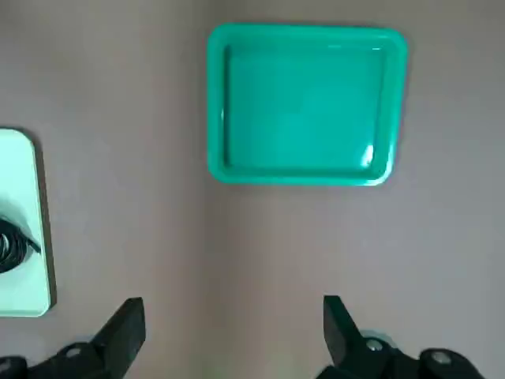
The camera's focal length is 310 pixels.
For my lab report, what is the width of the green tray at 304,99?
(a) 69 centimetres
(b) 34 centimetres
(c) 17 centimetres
b
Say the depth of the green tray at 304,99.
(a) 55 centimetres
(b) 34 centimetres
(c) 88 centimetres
a
